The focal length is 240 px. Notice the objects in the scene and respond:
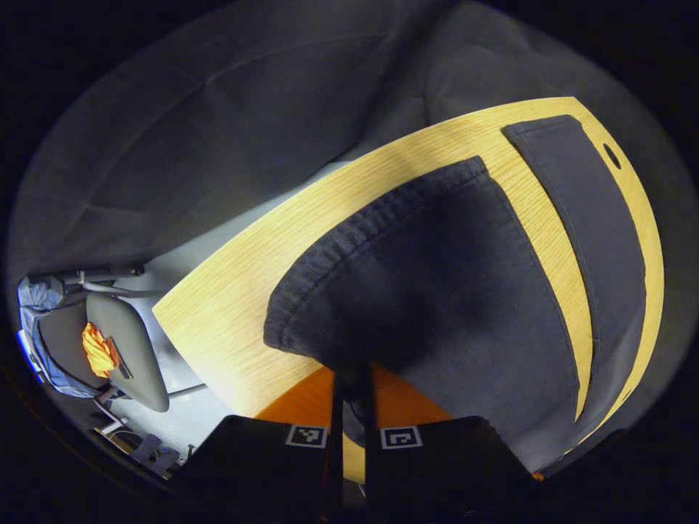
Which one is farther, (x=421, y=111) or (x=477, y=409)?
(x=421, y=111)

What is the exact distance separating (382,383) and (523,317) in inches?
5.09

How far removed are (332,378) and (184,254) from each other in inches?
57.34

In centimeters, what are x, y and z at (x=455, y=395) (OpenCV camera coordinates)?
(8.0, 11.5, 13.7)

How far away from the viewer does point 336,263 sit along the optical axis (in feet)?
0.46

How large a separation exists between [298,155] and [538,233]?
74.3 centimetres

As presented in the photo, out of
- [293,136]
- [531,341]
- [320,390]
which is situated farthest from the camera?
[293,136]

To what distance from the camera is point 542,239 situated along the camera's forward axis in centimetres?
15.4

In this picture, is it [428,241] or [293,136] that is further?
[293,136]

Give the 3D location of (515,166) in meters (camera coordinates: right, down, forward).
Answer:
(0.148, -0.098, 0.152)

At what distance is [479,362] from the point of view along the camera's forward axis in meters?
0.14

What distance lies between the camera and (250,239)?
15.0 centimetres

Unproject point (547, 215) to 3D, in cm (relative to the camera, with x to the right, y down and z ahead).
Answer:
(18.3, -5.1, 15.4)

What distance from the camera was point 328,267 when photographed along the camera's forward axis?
140mm

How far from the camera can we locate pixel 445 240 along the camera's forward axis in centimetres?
14.4

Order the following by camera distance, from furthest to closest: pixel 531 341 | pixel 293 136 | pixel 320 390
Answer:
pixel 293 136, pixel 531 341, pixel 320 390

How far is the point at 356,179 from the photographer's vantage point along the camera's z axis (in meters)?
0.15

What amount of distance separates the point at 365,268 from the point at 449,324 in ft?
0.23

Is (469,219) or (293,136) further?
(293,136)

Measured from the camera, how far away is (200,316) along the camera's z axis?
0.15 m

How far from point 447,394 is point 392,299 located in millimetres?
98

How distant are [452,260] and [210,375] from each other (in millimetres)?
212

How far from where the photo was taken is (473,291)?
14.3 centimetres
